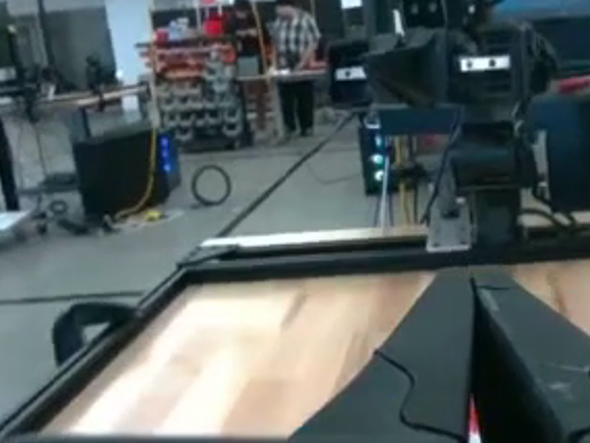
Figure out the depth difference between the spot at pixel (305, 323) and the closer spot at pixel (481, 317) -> roughly 57.3cm
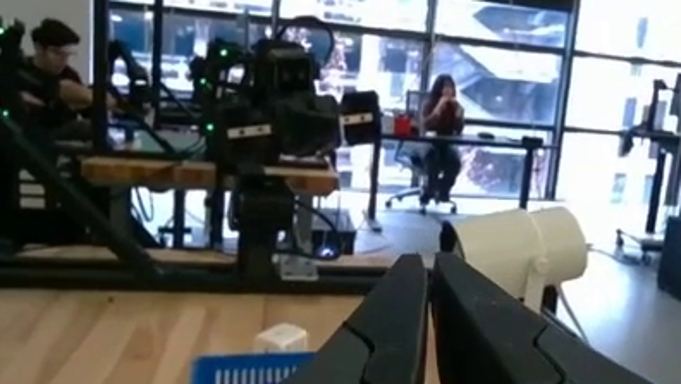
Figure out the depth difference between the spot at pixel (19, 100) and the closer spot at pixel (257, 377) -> roughly 145.5cm
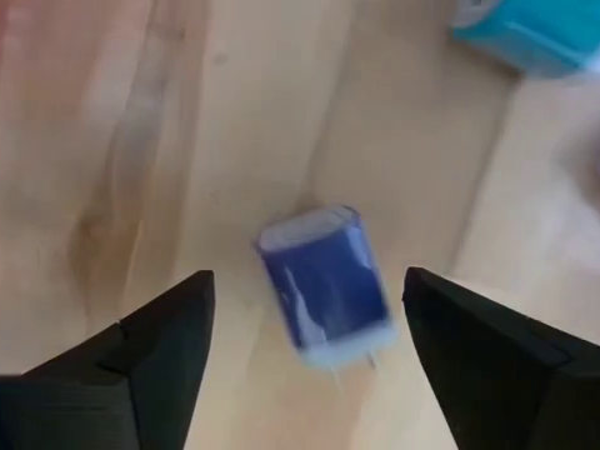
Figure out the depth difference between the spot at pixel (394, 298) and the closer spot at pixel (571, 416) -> roughly 8.6cm
